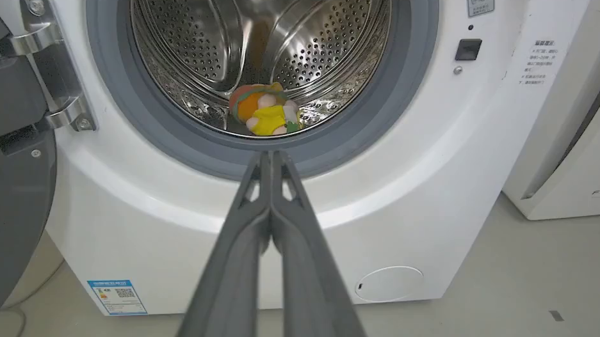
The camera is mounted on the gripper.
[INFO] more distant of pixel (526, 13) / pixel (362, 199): pixel (362, 199)
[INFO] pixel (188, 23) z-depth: 49.8 centimetres
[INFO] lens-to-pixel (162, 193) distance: 40.6 centimetres
